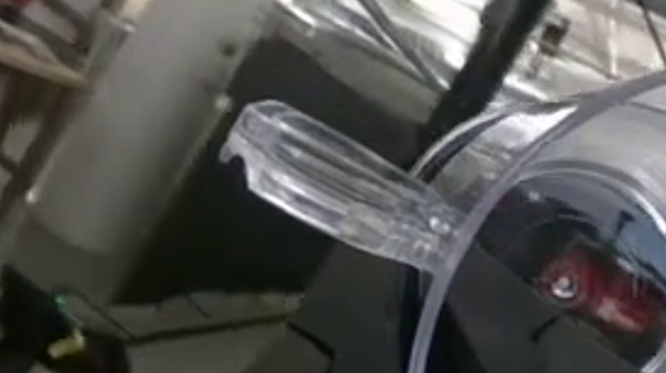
Pixel (x=625, y=35) is at a depth of 15.0 ft.
Pixel (x=150, y=247) is at a depth of 15.1 ft.
Pixel (x=191, y=67) is at a depth of 15.0 ft.
Pixel (x=381, y=62) is at a depth of 16.6 ft.
Pixel (x=615, y=35) is at a depth of 15.2 ft.
Pixel (x=345, y=266) is at a depth of 0.3 ft.
The real-world distance between pixel (x=150, y=247) and pixel (x=191, y=67) is approximately 3.5 ft.
The distance from pixel (x=625, y=35) to pixel (x=494, y=318) is 16.0 ft.
